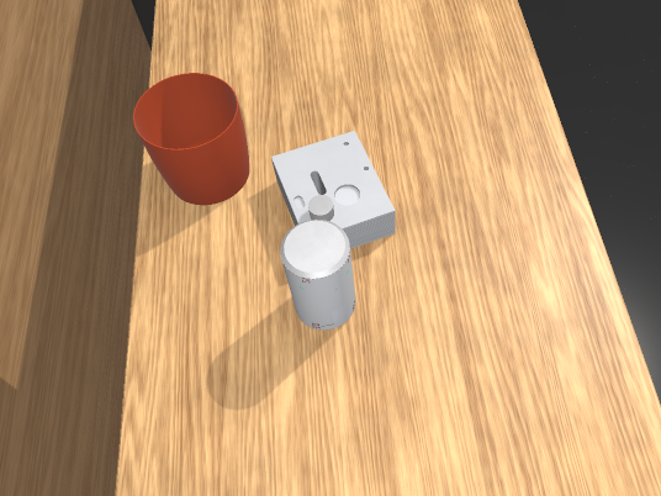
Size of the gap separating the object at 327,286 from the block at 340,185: 2.2 cm
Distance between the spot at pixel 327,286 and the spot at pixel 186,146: 33.2 cm
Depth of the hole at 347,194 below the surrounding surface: 0.4 cm
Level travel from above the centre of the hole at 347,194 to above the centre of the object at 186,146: 18.9 cm
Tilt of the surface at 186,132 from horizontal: 84 deg
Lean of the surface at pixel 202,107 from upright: 3 deg
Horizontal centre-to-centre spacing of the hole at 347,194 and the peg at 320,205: 3.7 cm
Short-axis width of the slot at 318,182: 1.0 cm
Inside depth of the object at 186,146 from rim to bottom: 10.8 cm
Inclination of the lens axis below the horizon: 58 deg
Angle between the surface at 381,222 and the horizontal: 90 deg
